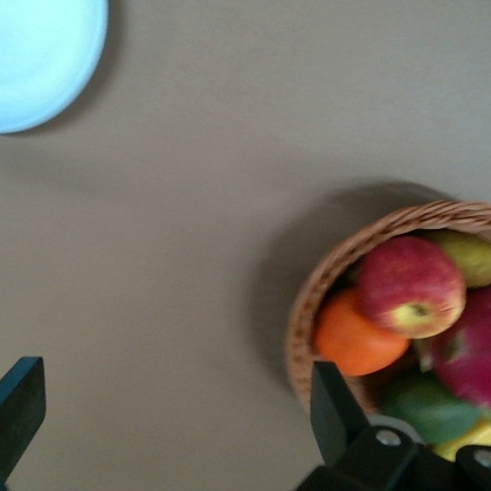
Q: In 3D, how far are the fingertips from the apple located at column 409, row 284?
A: Approximately 210 millimeters.
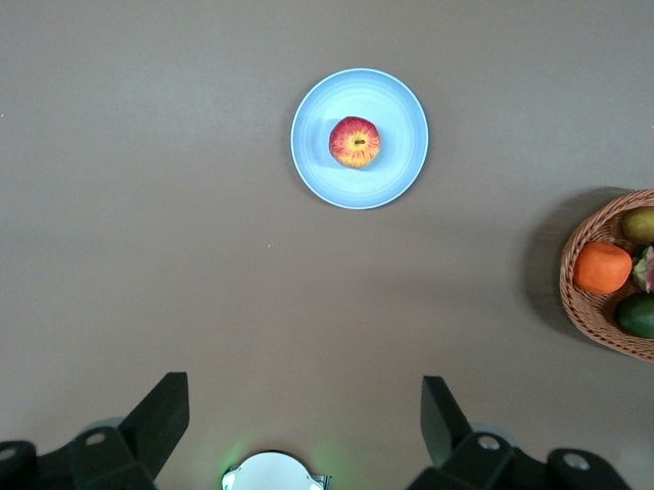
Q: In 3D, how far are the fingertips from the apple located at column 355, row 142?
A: Approximately 425 millimeters.
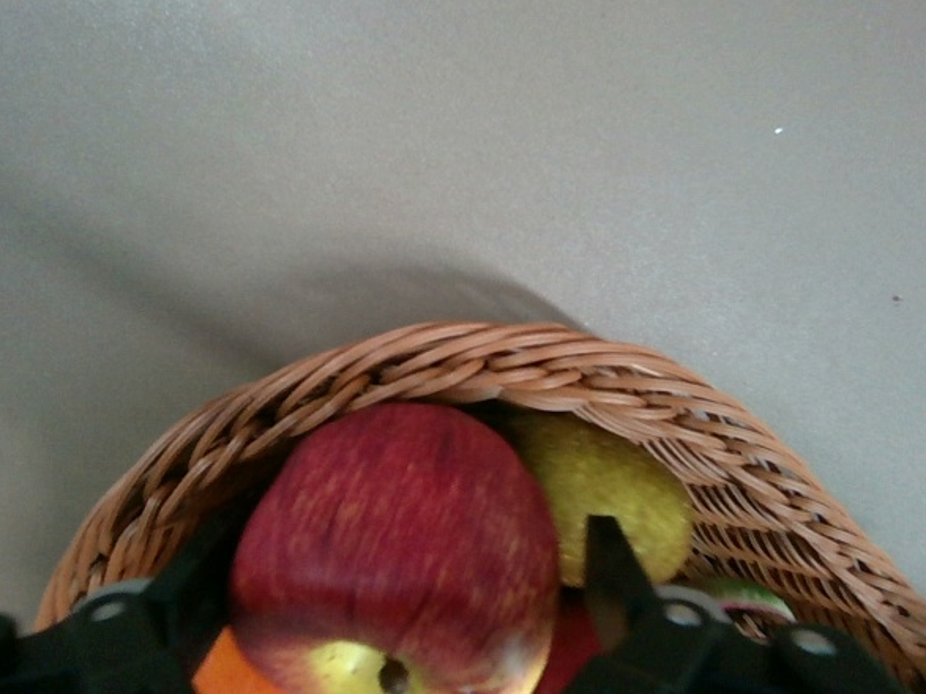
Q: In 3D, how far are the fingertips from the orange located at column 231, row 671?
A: Approximately 52 millimeters.
